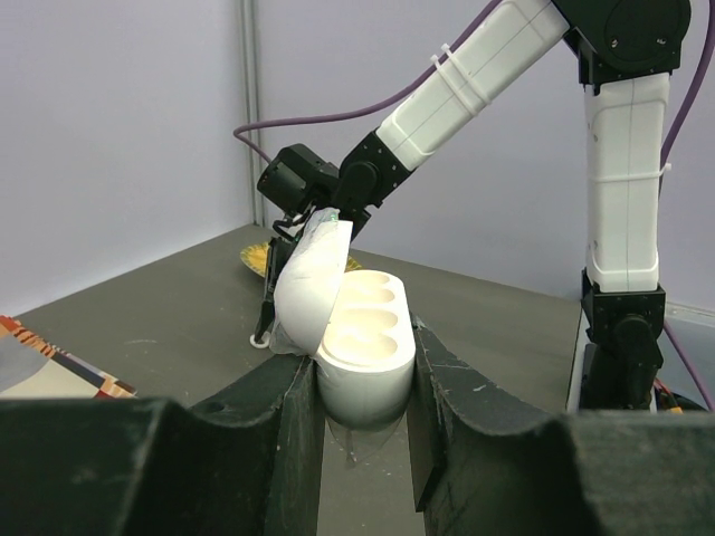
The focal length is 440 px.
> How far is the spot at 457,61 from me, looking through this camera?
Close to 37.3 cm.
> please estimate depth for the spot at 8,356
51.4 cm from the camera.
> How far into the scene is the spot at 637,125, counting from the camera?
Around 36.2 cm.
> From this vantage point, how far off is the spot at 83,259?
Close to 70.9 cm.
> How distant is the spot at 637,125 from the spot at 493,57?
Roughly 13.3 cm in a straight line.
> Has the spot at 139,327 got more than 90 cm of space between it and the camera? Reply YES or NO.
NO
